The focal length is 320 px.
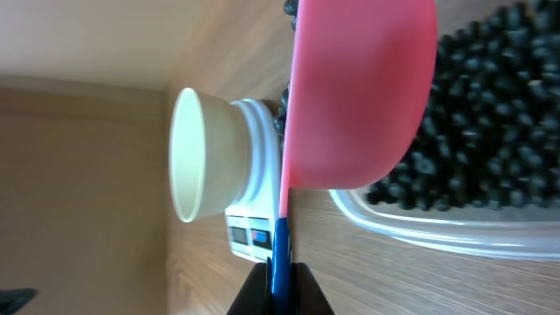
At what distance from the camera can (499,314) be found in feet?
0.591

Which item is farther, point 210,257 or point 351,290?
point 210,257

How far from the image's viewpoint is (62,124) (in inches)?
39.35

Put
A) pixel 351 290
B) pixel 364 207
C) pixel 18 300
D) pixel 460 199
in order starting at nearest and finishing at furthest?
pixel 460 199 < pixel 364 207 < pixel 351 290 < pixel 18 300

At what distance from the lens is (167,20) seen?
27.43 inches

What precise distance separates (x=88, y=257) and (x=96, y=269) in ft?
0.155

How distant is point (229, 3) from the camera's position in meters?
0.558

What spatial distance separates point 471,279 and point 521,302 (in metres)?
0.027

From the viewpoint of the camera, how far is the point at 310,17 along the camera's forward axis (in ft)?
0.270

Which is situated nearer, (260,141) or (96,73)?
(260,141)

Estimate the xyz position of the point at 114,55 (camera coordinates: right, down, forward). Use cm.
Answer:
(-44.0, -27.0, 85.4)

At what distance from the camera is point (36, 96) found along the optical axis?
3.217 feet

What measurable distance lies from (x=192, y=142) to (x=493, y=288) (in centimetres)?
39.7

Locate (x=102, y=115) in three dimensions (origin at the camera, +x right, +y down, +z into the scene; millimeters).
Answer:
(-583, -138, 1054)

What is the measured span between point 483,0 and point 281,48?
24.4cm

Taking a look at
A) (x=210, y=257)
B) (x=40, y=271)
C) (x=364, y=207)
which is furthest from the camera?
(x=40, y=271)

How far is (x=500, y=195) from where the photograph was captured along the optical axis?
139 millimetres

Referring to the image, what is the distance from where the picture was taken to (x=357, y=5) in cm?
8.3

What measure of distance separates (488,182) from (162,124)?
1118 millimetres

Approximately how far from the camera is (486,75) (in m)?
0.147

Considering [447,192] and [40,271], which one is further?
[40,271]

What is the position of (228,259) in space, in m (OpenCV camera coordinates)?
(-0.091, 0.179, 0.564)

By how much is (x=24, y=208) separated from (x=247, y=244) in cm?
84.4
